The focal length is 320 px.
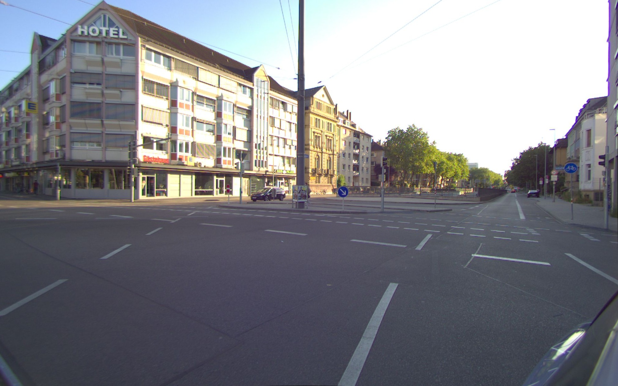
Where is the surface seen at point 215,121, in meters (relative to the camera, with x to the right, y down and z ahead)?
(-11.79, -8.67, 42.20)

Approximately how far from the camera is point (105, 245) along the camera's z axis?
7464 millimetres

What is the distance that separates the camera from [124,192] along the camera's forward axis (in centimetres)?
3397

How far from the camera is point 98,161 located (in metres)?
32.5

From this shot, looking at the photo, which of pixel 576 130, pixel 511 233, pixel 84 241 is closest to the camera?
pixel 84 241

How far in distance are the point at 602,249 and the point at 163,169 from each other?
3708 cm

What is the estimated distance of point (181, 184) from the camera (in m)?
38.3

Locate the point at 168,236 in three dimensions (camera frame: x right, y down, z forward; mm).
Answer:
(-3747, 1241, 8777)

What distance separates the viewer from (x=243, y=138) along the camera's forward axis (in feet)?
153

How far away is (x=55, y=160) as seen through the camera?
34.5m

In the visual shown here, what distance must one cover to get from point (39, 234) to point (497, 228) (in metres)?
15.0

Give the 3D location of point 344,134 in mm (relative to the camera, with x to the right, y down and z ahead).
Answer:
(9625, -12689, 77342)

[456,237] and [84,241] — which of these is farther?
[456,237]

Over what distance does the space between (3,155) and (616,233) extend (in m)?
73.8

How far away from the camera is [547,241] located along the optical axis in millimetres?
9442

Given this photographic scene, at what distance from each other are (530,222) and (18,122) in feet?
208

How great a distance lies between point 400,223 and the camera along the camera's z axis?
1262 centimetres

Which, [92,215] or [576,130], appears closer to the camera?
[92,215]

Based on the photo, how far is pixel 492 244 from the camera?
862 cm

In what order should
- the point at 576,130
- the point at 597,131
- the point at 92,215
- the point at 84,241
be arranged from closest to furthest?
1. the point at 84,241
2. the point at 92,215
3. the point at 597,131
4. the point at 576,130

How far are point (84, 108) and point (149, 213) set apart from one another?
25.0 meters

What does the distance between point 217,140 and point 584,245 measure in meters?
39.9

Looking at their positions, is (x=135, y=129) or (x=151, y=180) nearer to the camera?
(x=135, y=129)
